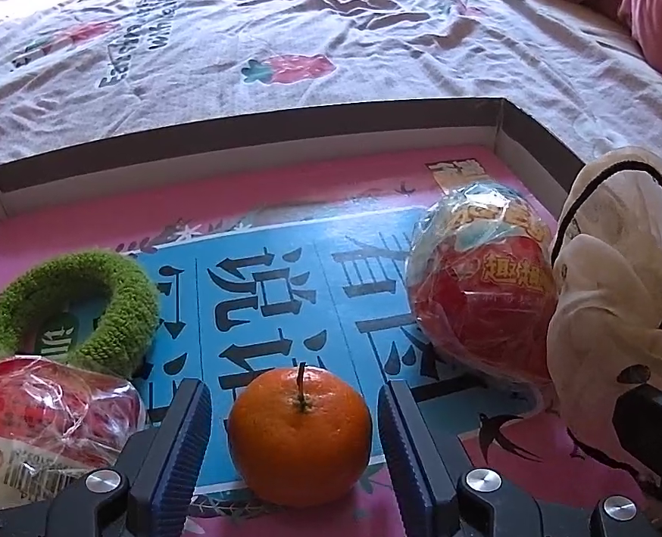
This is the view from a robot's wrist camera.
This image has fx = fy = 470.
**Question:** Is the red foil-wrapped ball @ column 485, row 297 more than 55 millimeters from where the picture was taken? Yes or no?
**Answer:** yes

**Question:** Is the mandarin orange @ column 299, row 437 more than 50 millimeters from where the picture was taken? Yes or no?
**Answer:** yes

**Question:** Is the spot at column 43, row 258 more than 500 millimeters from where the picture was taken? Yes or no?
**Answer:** no

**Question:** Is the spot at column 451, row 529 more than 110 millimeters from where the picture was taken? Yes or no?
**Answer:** no

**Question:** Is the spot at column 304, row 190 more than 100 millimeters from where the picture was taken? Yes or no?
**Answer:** yes

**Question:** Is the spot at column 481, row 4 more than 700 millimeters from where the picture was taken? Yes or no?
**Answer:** no

